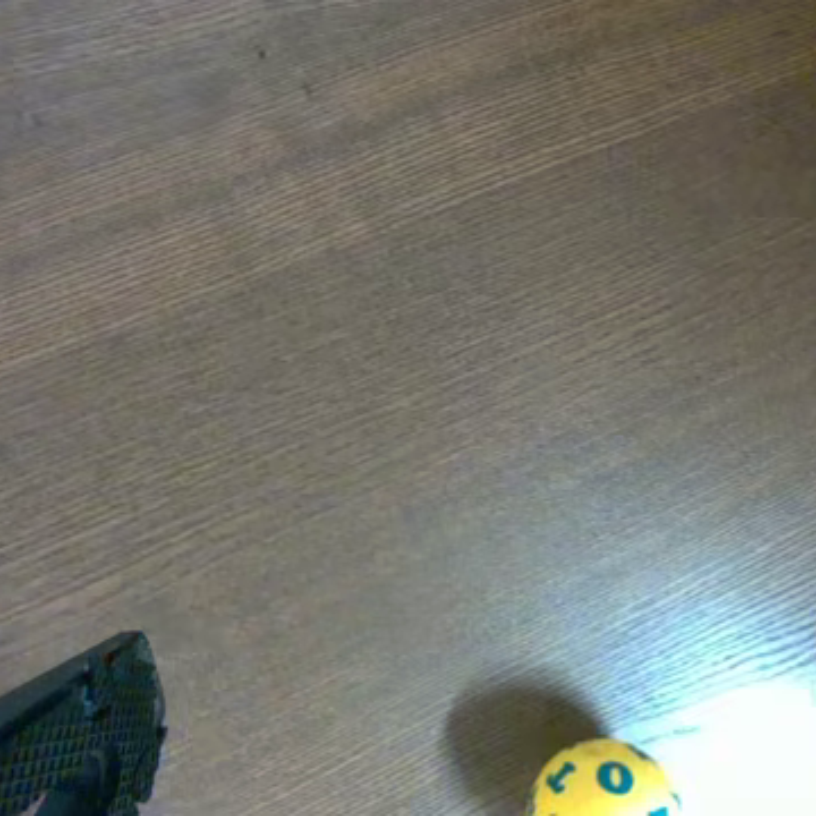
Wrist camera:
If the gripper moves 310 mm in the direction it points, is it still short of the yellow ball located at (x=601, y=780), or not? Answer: no
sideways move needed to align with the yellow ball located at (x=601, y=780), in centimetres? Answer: right by 3.4
